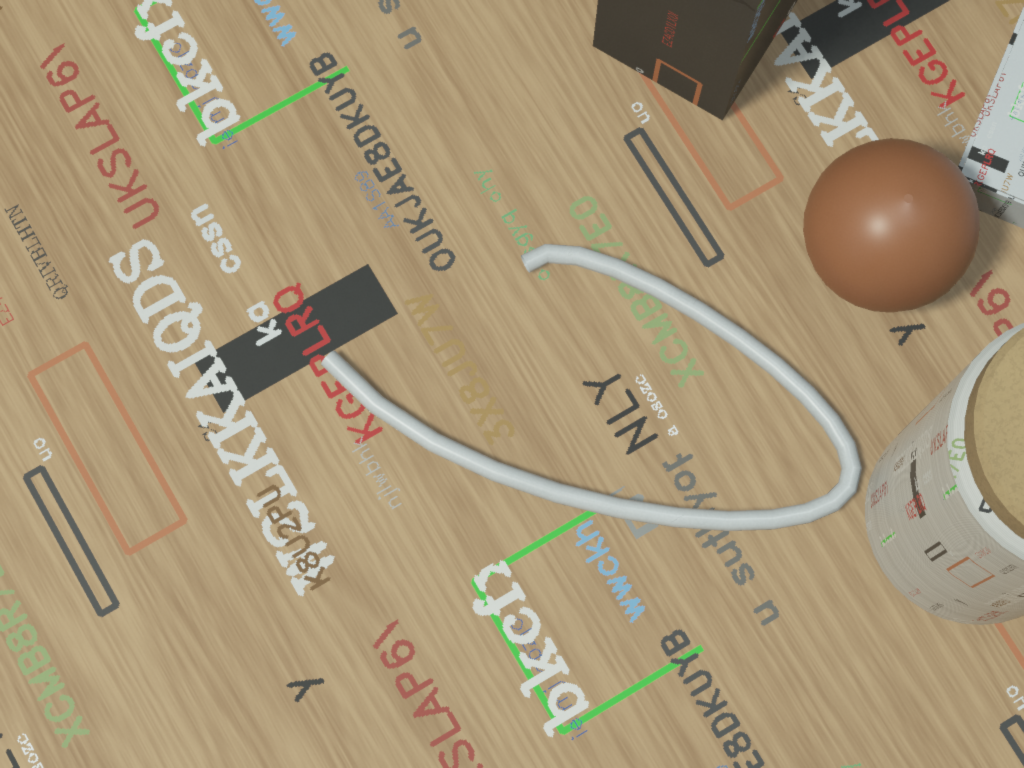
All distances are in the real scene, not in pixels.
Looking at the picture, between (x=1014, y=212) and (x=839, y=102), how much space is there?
0.071 metres

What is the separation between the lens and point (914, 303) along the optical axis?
0.633 m

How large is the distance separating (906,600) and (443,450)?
160mm

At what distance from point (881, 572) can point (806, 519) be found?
0.100ft

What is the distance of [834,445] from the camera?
2.140ft

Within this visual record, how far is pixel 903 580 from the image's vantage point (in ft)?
2.049

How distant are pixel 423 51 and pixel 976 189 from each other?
195 mm

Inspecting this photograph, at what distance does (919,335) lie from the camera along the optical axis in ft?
2.180

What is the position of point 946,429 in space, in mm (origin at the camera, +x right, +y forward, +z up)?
(117, 527, -12)

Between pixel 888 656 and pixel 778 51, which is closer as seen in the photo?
pixel 888 656

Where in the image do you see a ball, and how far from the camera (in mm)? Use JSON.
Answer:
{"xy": [891, 225], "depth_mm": 615}

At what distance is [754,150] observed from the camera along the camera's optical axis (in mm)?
679

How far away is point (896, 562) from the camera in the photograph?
61.9cm

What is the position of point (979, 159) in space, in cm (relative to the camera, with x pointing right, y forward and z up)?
(15.6, 65.6, 7.5)

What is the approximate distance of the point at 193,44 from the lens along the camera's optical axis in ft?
2.253

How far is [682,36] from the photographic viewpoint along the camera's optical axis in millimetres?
636

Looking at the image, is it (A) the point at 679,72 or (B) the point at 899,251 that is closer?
(B) the point at 899,251
